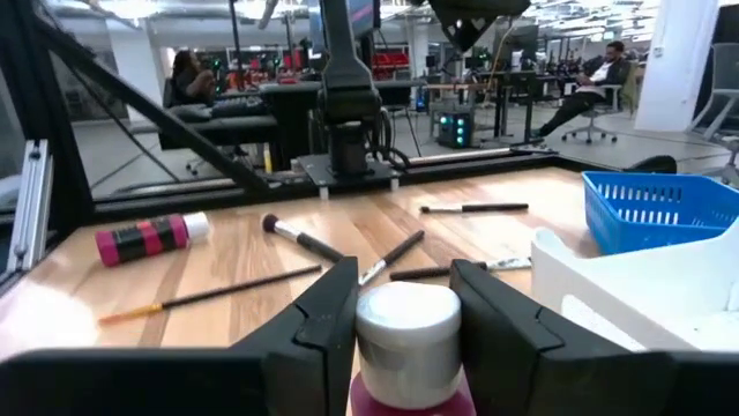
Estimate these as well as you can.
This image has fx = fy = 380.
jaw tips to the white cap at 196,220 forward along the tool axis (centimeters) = 27
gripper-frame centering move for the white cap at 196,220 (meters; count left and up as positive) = [0.20, -0.09]
